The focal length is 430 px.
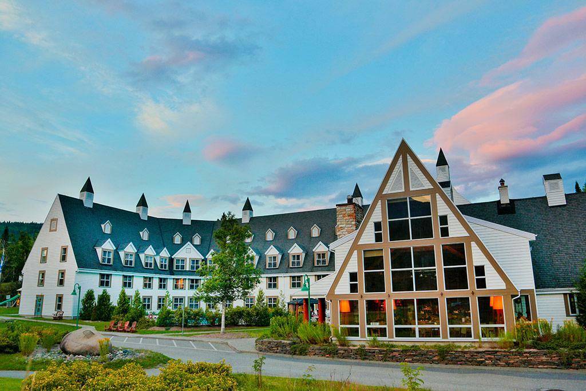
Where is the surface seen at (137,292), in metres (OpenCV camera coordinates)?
(-15.84, 9.88, 43.22)

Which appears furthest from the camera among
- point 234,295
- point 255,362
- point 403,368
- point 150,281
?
point 150,281

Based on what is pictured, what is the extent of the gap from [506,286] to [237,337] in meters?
17.2

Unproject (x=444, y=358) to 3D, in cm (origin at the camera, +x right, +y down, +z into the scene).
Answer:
(623, 671, 1752)

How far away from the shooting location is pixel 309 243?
47.6m

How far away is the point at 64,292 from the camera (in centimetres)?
3972

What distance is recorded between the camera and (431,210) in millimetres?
20938

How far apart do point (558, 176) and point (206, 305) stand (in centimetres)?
3590

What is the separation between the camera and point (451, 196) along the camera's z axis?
32.0m

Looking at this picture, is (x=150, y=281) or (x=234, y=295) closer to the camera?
(x=234, y=295)

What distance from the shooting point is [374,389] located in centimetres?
1152

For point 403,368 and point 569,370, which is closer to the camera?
point 403,368

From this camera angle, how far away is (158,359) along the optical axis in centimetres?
1739

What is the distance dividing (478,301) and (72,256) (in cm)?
3583

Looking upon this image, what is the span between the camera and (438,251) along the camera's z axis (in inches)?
804

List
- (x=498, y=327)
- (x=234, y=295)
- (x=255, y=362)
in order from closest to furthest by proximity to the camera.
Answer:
(x=255, y=362) < (x=498, y=327) < (x=234, y=295)

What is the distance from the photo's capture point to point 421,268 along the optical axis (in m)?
20.5

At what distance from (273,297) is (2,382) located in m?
35.1

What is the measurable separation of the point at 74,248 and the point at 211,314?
49.2 ft

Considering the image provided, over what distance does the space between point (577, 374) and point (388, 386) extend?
7590mm

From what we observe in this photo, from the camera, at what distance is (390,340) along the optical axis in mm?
19938

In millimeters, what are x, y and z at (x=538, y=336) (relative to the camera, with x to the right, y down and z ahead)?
(10036, 5748, 17375)

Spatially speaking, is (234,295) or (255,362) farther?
(234,295)
